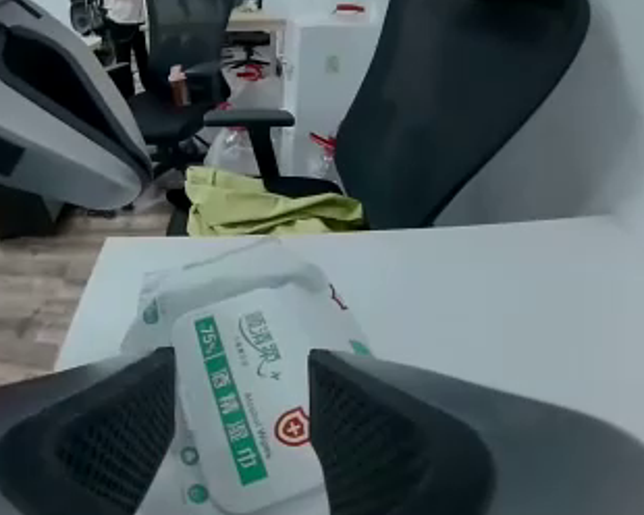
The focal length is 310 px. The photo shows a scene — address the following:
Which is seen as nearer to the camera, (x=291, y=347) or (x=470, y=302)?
(x=291, y=347)

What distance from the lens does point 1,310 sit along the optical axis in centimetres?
91.1

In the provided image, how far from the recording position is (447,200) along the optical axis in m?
0.480

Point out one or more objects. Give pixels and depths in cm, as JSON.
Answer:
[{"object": "lid label", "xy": [231, 410], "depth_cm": 13.7}]

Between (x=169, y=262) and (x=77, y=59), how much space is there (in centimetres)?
17.0

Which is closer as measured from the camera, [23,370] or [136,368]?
[136,368]

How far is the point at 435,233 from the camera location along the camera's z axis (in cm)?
31.2

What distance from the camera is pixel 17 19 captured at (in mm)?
71

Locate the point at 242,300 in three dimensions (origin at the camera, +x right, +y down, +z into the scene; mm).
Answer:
(-44, 25, 175)

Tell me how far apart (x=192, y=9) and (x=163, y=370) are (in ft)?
5.652

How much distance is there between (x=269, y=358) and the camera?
15.5cm

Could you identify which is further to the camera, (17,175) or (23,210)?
(23,210)

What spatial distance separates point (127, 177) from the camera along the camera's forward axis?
0.111 metres

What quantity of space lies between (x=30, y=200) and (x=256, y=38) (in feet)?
11.432

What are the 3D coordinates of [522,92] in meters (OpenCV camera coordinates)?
(0.271, -0.198, 0.358)

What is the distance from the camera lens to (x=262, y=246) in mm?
218

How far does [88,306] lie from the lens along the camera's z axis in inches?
7.70

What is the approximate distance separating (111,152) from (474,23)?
578 mm
